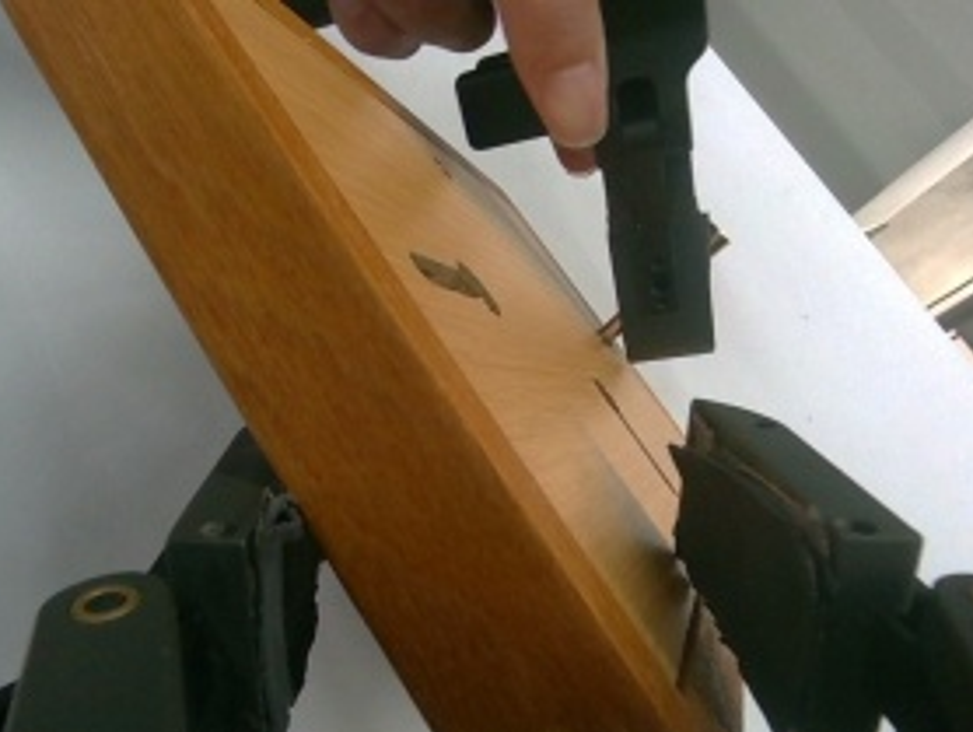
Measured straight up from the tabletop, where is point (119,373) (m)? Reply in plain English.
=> Relative to the tabletop, the height of point (119,373) is 0.000 m.
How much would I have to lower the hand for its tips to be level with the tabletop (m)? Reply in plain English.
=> The fingertips are 0.068 m off the tabletop.
